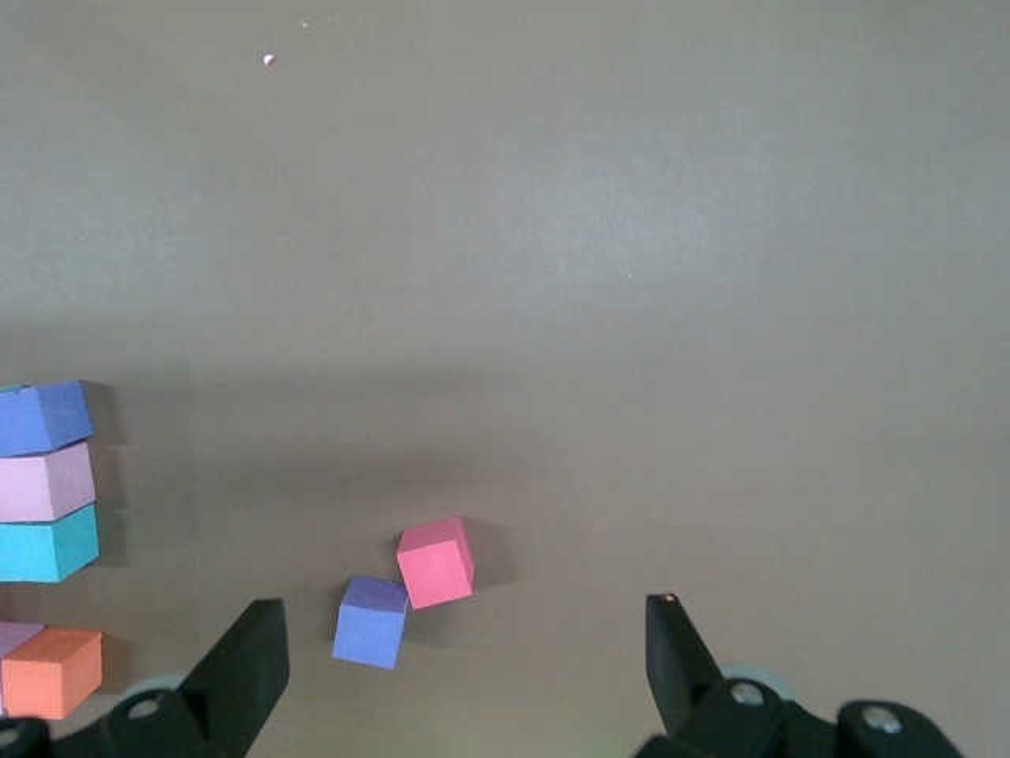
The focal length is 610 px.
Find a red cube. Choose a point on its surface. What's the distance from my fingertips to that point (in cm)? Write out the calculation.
Where the fingertips would meet: pixel (468, 604), depth ≈ 16.4 cm
Red cube: pixel (434, 564), depth ≈ 57.9 cm
Forward = object depth - fingertip depth = 57.9 - 16.4 = 41.5 cm
Right of the fingertips ≈ -5.9 cm
Down from the fingertips ≈ 11.4 cm
Straight-line distance = sqrt(forward^2 + right^2 + down^2) = sqrt(41.5^2 + (-5.9)^2 + 11.4^2) = 43.4 cm
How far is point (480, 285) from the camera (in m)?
0.60
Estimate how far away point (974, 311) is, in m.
0.59
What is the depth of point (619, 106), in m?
0.57
